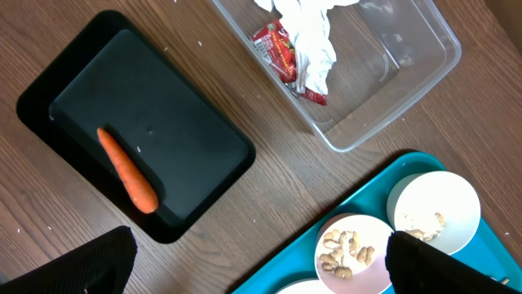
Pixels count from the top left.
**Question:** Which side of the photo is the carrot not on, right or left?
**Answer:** right

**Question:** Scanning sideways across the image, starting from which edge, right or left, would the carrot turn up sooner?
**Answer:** left

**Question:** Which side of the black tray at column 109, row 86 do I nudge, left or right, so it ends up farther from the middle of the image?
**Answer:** right

